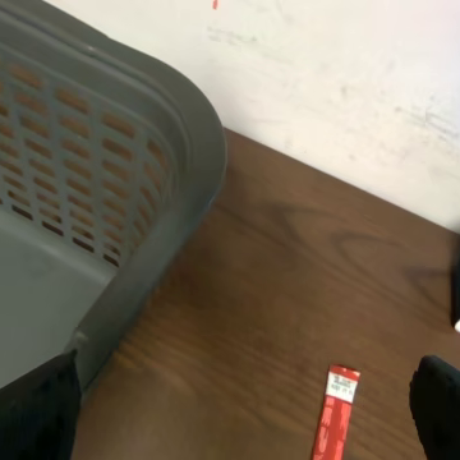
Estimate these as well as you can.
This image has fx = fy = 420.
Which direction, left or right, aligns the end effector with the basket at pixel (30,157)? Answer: From what I can see, left.
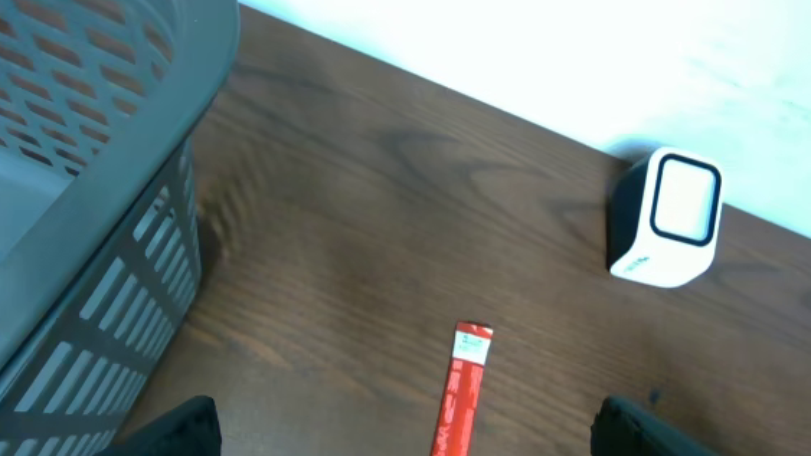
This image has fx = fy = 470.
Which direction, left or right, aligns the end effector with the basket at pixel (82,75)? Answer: From what I can see, left.
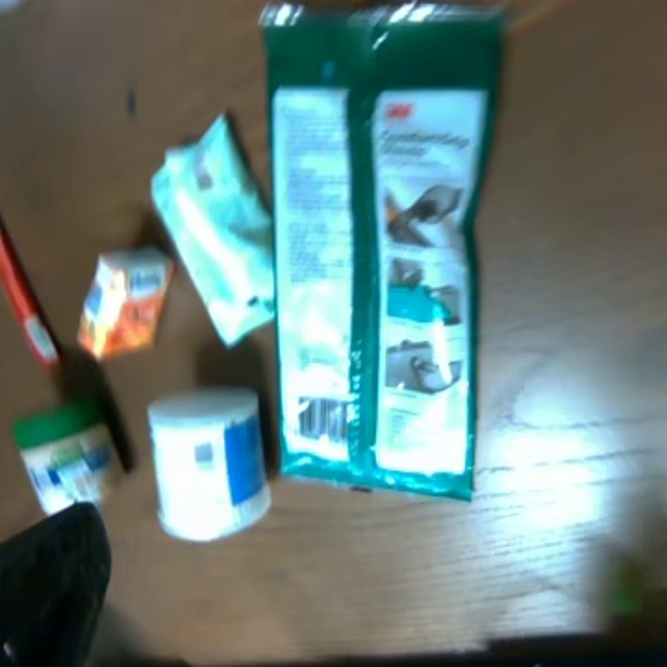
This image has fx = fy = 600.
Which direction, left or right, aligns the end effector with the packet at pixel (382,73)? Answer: From what I can see, left.
